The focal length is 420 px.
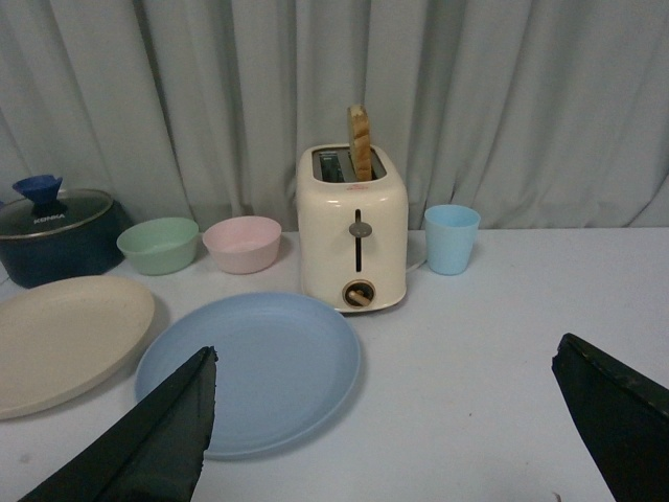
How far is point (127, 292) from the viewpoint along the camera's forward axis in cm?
55.1

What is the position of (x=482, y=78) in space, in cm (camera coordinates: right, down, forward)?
(20.1, -24.2, 56.4)

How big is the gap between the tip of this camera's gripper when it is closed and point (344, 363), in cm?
35.1

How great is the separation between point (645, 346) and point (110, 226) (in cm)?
72.5

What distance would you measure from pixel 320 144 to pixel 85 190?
388 mm

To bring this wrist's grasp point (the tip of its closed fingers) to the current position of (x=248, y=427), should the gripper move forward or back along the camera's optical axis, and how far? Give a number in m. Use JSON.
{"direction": "forward", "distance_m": 0.284}

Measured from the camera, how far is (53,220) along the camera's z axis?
577mm

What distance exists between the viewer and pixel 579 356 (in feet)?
0.30

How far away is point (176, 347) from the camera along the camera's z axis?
18.36 inches

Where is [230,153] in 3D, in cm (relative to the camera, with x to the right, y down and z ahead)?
(-15.8, -15.6, 63.0)

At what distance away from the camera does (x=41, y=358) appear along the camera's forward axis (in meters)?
0.47

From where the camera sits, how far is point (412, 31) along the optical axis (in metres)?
0.53

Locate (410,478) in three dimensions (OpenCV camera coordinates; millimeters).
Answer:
(63, 185, 344)

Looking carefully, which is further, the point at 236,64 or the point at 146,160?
the point at 146,160

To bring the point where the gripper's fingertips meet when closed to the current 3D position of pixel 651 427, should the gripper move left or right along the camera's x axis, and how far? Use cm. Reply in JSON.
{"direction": "right", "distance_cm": 4.8}

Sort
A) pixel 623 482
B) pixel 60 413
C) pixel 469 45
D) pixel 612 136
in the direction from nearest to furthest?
pixel 623 482
pixel 60 413
pixel 469 45
pixel 612 136

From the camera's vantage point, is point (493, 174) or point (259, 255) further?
point (493, 174)

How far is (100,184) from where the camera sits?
675mm

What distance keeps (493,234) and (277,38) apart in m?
0.46

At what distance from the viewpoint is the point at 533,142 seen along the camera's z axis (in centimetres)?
63.2

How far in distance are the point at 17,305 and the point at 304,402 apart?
0.40m

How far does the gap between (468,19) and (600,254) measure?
0.40 metres

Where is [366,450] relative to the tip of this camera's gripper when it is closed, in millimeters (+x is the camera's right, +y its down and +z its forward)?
(20, 149, 266)

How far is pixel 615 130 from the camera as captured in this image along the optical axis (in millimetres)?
614

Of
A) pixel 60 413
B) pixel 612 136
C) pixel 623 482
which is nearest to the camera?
pixel 623 482

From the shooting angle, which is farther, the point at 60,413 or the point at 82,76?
the point at 82,76
